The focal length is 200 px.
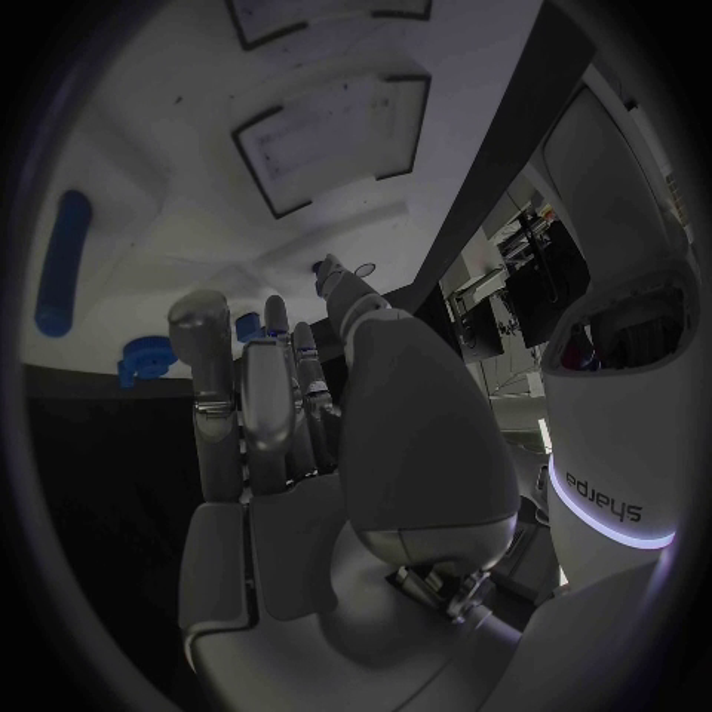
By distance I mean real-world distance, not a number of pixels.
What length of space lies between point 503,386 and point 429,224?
175.20 inches

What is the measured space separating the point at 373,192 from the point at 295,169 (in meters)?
0.06

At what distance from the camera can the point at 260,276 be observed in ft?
0.44

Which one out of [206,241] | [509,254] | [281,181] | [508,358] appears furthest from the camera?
[508,358]

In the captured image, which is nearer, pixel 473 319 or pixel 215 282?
pixel 215 282

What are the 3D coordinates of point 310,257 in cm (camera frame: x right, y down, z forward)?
(-2.9, -5.7, 13.8)

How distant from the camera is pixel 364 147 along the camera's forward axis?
0.06m

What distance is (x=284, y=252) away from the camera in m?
0.12

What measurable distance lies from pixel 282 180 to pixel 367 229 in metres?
0.08

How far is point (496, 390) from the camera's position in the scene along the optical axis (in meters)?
3.56

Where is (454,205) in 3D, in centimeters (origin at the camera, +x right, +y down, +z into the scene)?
(9.3, -10.7, 14.6)

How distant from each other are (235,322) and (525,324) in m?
1.31

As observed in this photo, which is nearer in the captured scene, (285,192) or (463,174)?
(285,192)

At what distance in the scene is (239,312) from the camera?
16.1 cm

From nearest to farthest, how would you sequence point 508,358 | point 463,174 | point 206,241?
point 206,241
point 463,174
point 508,358

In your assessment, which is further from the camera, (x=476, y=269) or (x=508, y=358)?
(x=508, y=358)

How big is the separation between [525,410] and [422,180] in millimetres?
4229

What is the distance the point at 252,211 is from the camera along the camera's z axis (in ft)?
0.28

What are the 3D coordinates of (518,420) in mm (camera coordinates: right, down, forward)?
(3201, 1001, 2962)

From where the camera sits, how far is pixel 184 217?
0.07 metres

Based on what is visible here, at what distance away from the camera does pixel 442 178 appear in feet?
0.36

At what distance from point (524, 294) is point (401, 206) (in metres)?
1.21

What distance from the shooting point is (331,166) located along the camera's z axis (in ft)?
0.22
